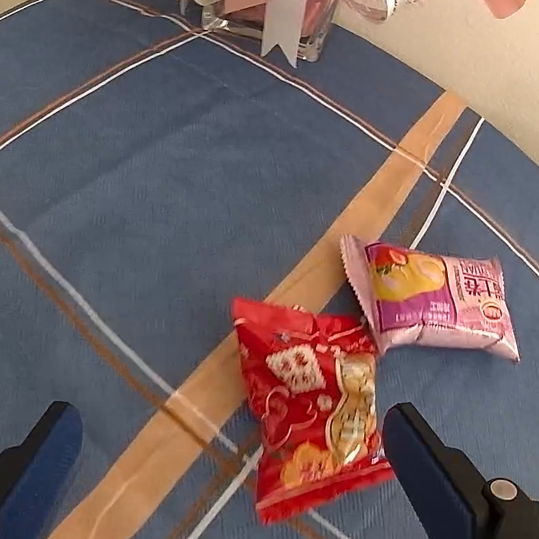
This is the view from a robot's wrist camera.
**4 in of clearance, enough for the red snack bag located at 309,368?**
yes

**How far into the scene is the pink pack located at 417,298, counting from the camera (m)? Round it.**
0.17

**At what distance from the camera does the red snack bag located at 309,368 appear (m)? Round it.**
0.14

